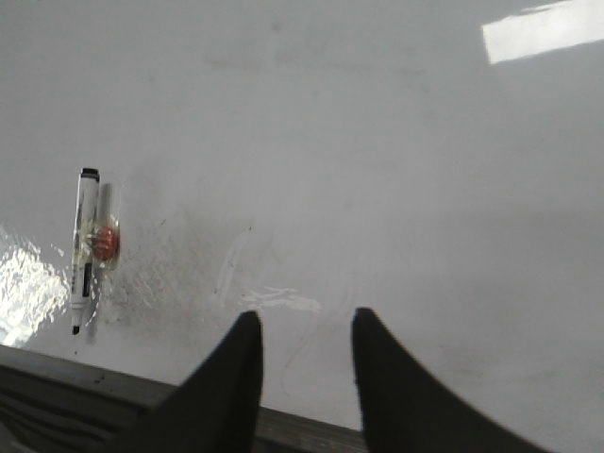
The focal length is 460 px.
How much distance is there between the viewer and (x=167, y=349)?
0.35 meters

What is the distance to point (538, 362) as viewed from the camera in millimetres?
222

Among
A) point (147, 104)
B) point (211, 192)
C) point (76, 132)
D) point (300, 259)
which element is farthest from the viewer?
point (76, 132)

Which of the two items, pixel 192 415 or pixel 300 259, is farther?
pixel 300 259

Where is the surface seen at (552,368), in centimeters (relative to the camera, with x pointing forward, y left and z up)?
(21.9, -11.6, -7.1)

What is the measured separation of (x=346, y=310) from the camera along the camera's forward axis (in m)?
0.28

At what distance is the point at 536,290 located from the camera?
226 mm

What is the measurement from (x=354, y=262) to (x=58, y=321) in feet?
1.00

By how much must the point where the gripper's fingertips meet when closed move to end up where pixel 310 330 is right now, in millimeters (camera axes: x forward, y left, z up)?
(173, -3, -40)

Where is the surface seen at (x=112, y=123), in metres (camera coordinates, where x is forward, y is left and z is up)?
(0.417, 0.173, 0.084)

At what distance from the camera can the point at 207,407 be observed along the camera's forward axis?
74 mm

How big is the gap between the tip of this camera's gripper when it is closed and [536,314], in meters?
0.15

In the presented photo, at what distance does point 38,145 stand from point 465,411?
1.687ft

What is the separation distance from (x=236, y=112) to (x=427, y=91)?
0.471 ft

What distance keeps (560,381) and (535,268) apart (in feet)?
0.17

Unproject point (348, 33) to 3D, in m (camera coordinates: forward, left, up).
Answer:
(0.297, -0.027, 0.117)

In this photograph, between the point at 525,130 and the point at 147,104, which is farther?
the point at 147,104

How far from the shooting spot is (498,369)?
0.23 meters

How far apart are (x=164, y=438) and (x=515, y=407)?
0.21 metres

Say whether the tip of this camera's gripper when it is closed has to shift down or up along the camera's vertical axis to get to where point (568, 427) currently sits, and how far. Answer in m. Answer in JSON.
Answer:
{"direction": "down", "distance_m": 0.064}

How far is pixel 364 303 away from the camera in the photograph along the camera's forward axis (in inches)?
10.74

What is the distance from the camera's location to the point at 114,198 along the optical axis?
1.331 ft

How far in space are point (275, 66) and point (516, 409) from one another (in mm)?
255

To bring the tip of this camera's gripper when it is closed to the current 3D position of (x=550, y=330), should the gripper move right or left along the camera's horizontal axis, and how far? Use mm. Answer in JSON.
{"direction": "right", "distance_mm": 115}

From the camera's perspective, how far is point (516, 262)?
0.23 m

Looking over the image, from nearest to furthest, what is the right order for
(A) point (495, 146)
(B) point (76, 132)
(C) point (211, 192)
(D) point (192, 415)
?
(D) point (192, 415) < (A) point (495, 146) < (C) point (211, 192) < (B) point (76, 132)

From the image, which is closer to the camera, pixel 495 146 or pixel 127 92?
pixel 495 146
